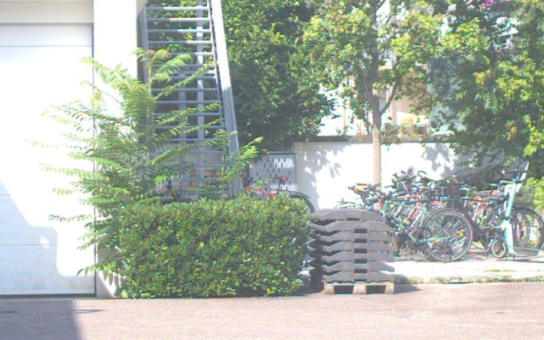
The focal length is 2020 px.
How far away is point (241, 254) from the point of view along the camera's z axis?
22.4 meters

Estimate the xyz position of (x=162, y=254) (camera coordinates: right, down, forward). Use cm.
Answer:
(-122, 94, 2248)

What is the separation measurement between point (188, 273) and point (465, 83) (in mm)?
15278

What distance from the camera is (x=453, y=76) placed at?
112ft

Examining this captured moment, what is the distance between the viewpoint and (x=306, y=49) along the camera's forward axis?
1411 inches

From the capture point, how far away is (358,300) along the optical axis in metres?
22.9

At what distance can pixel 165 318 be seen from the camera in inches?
791

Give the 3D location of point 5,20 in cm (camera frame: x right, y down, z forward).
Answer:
(-328, -182, 2487)

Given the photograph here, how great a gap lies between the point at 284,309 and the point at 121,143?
3.58 m

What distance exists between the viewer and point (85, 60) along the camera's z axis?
2505 centimetres

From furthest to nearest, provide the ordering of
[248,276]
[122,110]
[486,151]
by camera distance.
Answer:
[486,151] > [122,110] > [248,276]

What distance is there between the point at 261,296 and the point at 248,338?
189 inches

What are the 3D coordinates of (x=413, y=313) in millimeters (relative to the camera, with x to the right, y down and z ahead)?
(1497, 1498, 21365)

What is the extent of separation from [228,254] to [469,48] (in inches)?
364

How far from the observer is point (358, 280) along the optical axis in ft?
75.6

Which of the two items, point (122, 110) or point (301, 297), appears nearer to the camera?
point (301, 297)

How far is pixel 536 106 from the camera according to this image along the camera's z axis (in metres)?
32.8

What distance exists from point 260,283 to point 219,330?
4010mm

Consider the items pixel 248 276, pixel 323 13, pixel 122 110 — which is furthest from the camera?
pixel 323 13

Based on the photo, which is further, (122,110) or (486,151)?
(486,151)

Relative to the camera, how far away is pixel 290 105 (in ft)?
115

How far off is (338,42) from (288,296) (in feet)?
28.9
